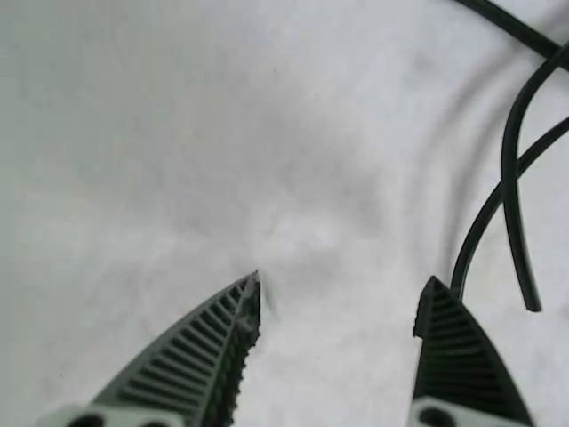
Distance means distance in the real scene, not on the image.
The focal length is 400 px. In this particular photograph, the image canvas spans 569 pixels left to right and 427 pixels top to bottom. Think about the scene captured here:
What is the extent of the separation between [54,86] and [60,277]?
0.059 m

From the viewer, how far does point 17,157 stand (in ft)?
0.394

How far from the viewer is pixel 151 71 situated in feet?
0.387

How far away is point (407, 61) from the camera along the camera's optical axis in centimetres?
12.4

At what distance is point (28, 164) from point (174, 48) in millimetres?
55

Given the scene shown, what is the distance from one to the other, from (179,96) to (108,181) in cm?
3.4

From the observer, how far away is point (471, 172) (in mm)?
135

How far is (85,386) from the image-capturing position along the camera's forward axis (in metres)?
0.140

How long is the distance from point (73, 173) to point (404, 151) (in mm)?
104

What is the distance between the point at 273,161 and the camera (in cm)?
12.8

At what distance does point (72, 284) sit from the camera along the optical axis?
13.1 centimetres

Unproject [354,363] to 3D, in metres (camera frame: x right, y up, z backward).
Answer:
(0.028, -0.057, -0.150)

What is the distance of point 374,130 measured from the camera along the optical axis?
0.129m

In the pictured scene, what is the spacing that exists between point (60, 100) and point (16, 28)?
0.022 metres

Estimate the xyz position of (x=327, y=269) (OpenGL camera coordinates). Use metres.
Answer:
(0.017, -0.021, -0.139)

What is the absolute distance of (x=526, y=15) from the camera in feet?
0.407

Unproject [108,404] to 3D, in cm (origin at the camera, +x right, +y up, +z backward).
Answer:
(-3.2, -3.7, -7.7)

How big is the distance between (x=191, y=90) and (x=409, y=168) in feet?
0.241
